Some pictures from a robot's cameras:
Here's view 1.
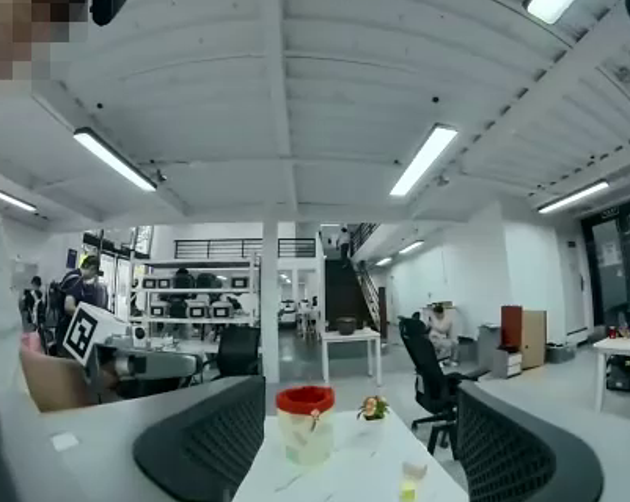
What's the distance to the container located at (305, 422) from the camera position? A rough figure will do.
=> 0.6 meters.
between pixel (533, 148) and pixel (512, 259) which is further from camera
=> Pixel (512, 259).
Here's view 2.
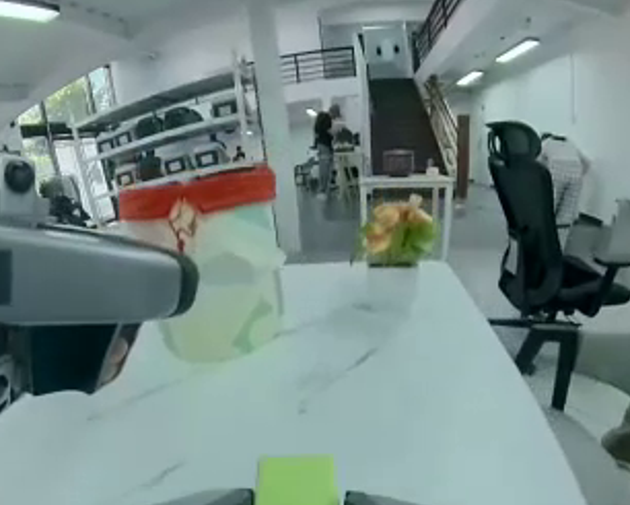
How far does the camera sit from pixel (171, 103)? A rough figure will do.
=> 3.3 meters.
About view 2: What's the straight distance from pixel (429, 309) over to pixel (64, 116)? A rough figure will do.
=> 9.0 meters.
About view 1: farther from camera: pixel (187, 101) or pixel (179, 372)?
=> Pixel (187, 101).
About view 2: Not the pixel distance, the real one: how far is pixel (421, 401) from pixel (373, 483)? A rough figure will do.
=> 0.1 meters.
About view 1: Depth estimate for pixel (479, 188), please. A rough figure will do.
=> 3.1 meters.
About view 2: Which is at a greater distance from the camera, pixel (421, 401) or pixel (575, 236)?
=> Pixel (575, 236).
